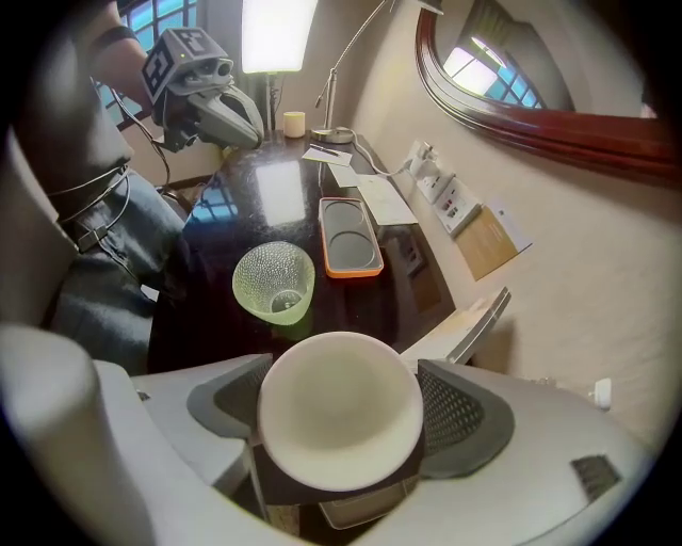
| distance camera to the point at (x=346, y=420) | 3.6 inches |
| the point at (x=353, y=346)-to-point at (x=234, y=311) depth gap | 4.2 inches |
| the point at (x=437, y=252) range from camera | 12.9 inches |
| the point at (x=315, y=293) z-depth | 9.5 inches |
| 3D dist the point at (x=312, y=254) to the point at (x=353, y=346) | 8.0 inches |
